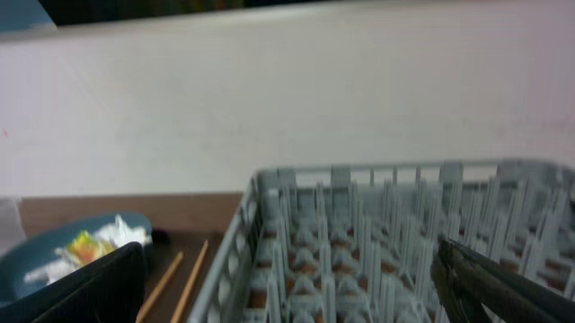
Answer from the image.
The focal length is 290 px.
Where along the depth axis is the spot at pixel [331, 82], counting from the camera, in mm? Roughly 569 millimetres from the viewpoint.
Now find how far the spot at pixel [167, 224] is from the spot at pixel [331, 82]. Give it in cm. 41.5 centimetres
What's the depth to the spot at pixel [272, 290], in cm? The spot at pixel [272, 290] sits about 35.4 centimetres away.
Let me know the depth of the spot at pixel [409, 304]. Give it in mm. I'd say 328 millimetres.
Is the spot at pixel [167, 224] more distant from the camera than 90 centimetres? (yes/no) No
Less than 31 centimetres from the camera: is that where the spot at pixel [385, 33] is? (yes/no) No
